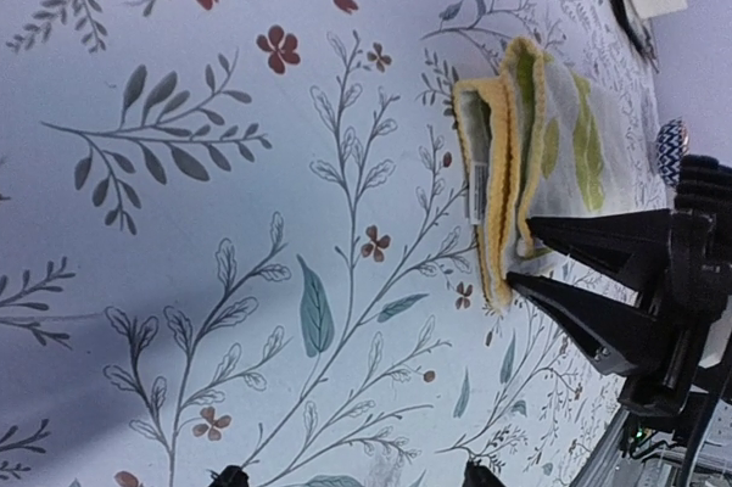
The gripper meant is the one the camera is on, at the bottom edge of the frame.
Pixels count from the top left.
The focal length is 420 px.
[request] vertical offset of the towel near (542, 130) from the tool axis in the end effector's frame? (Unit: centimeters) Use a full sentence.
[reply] In the tool frame, the vertical correction needed to align with the towel near (542, 130) is 7.3 cm up.
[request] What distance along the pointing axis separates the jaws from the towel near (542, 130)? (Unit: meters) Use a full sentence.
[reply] Ignoring sideways offset, the towel near (542, 130) is ahead of the fingertips along the gripper's pointing direction by 0.137 m.
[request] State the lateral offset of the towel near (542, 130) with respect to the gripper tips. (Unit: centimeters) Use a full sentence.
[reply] The left-right offset of the towel near (542, 130) with respect to the end effector is 9.3 cm to the right.
